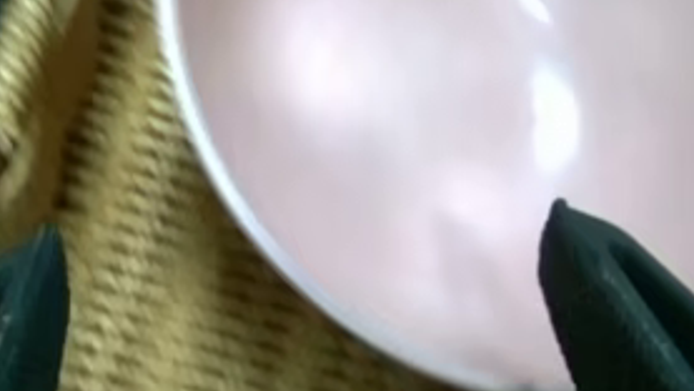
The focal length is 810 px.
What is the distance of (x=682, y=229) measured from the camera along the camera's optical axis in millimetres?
205

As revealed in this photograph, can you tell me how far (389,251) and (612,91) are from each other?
2.98 inches

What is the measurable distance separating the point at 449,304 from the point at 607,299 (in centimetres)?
10.2

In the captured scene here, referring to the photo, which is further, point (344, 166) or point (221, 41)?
point (344, 166)

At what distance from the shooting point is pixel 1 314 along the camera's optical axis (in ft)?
0.303

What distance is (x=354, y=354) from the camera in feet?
0.692

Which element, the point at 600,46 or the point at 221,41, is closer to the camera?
the point at 221,41

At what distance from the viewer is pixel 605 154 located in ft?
0.738

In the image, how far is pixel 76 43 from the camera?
17.9 cm

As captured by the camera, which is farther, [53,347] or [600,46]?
[600,46]

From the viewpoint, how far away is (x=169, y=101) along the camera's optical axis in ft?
0.693

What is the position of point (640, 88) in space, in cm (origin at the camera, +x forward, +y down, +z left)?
(22.4, -2.7, -7.5)

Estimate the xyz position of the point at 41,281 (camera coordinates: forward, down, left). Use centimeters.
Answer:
(10.0, 1.1, 3.9)

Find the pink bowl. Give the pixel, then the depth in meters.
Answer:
(529, 48), 0.230 meters

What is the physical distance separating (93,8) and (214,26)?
0.039 m

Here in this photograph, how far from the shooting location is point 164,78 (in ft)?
0.696

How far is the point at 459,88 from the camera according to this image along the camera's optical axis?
0.225m

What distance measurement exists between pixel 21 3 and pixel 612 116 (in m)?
0.153
